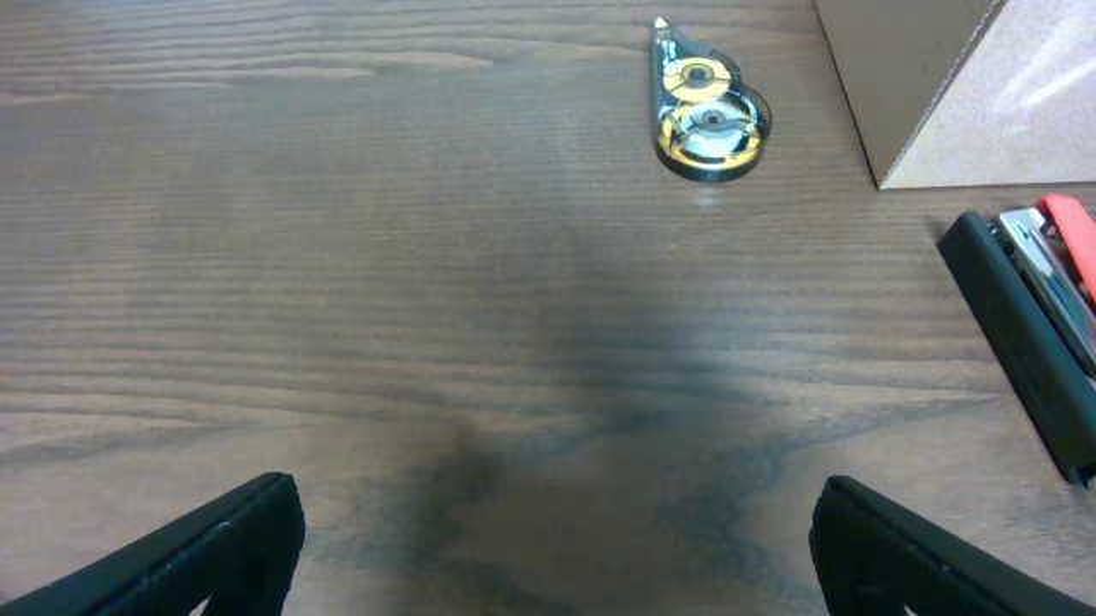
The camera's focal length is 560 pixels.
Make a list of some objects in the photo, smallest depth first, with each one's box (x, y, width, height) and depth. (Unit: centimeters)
- cardboard box: [815, 0, 281, 188], 17.5 cm
- black stapler: [938, 195, 158, 291], 17.8 cm

